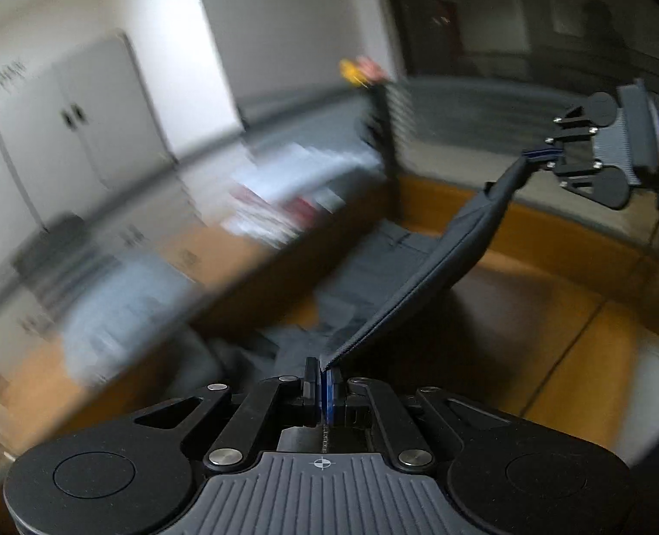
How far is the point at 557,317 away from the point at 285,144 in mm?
583

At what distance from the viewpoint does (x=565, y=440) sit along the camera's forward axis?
0.053 m

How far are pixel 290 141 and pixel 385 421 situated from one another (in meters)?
0.580

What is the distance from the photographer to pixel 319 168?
63.1 centimetres

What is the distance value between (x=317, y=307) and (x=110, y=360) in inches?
14.97

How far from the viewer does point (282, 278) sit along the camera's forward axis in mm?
592

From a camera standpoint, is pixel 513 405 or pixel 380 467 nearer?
pixel 380 467

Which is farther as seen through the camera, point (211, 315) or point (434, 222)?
point (434, 222)

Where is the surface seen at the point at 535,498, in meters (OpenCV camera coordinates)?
(0.038, 0.042, 0.038)

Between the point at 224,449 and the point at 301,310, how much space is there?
1.780ft

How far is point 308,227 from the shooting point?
61.6 centimetres

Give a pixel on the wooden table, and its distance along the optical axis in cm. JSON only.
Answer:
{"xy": [554, 313], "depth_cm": 45.9}

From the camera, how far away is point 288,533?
3.7cm

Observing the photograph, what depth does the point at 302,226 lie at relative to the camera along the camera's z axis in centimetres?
61.2

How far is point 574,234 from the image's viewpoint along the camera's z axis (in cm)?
44.9

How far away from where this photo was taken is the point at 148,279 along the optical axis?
482mm

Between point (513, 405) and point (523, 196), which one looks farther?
point (523, 196)

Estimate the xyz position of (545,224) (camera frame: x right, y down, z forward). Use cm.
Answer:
(39.5, -8.3, 49.0)
